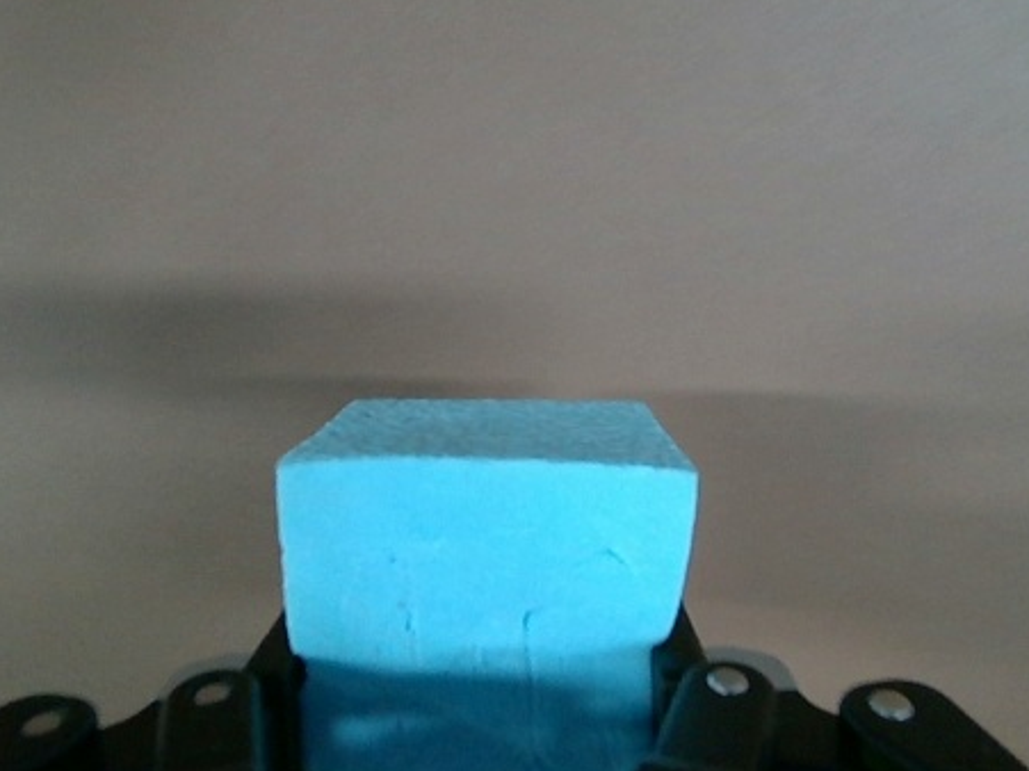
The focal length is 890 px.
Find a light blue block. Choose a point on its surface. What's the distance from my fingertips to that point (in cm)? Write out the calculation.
Where the fingertips would meet: at (489, 596), depth ≈ 16.4 cm
Light blue block: at (484, 555), depth ≈ 11.9 cm
Forward = object depth − fingertip depth = 11.9 − 16.4 = -4.5 cm
Right of the fingertips ≈ 0.2 cm
Down from the fingertips ≈ -2.2 cm
Total distance = √(forward² + right² + down²) = √((-4.5)² + 0.2² + (-2.2)²) = 5.0 cm
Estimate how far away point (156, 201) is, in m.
0.28
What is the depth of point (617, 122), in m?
0.26
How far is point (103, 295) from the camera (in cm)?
28.6
